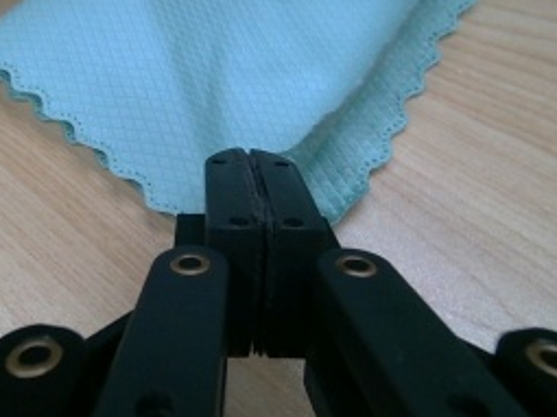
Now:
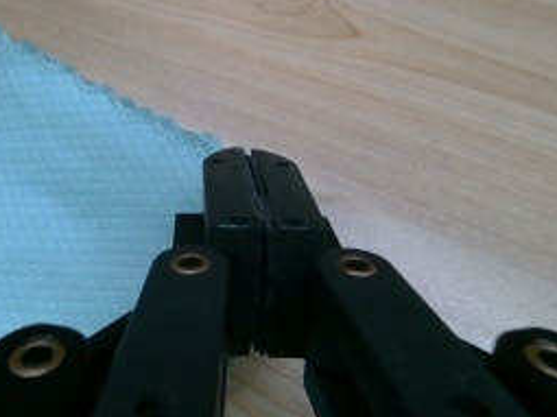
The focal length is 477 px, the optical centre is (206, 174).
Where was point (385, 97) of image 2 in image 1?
out of view
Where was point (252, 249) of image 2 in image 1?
on the gripper
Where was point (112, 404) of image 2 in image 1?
on the gripper
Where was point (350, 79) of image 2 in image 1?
out of view
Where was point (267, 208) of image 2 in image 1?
on the gripper
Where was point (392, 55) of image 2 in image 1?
out of view
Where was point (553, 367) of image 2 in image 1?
on the gripper
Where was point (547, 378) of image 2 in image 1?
on the gripper
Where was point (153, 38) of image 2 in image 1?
out of view
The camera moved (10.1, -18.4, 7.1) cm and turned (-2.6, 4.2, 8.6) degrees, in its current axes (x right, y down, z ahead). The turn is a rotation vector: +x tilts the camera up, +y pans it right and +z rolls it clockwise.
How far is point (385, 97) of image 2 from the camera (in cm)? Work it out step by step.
In image 1: out of view, so can't triangulate
Depth by eye ≈ 15.1 cm
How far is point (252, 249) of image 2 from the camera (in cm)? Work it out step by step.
In image 1: it moves with the camera, so can't triangulate
Depth by eye ≈ 7.7 cm
